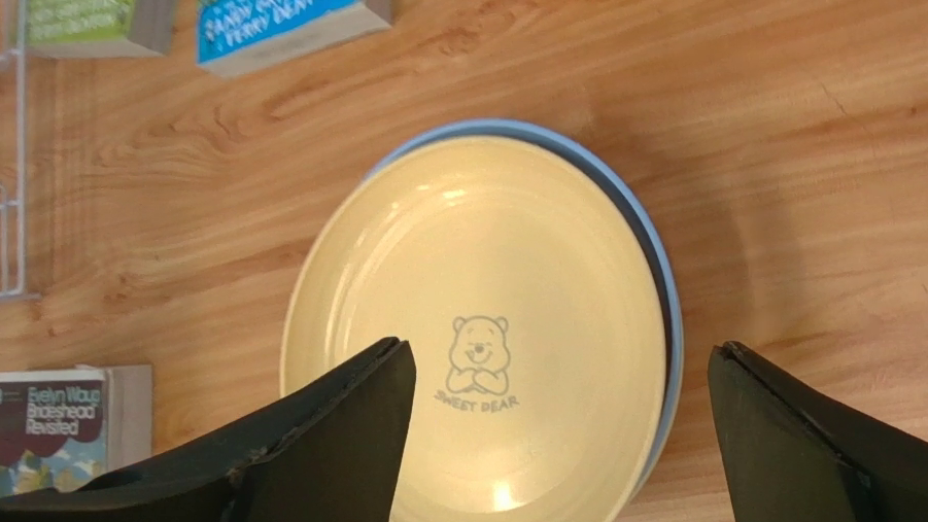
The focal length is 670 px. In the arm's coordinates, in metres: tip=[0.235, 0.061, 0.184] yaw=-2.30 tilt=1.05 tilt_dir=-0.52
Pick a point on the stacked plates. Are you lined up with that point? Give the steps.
Stacked plates: at (481, 250)
Spot straight below the gripper: (663, 358)
Offset right in the picture ≈ -0.093 m
Offset up in the picture ≈ 0.053 m
Picture right, in the arm's axes = (cos(yaw), sin(yaw)) = (cos(-2.30), sin(-2.30)) = (-0.666, -0.746)
Picture up, in the arm's axes = (-sin(yaw), cos(yaw)) = (0.746, -0.666)
Move = offset right × picture right + offset up × picture up = -0.093 × (-0.666, -0.746) + 0.053 × (0.746, -0.666) = (0.101, 0.034) m
New position = tip + move = (0.235, 0.061) + (0.101, 0.034) = (0.336, 0.095) m
Distance to move = √(0.101² + 0.034²) = 0.107 m
Lined up (within 0.02 m)? 0.107 ≥ 0.02, so no
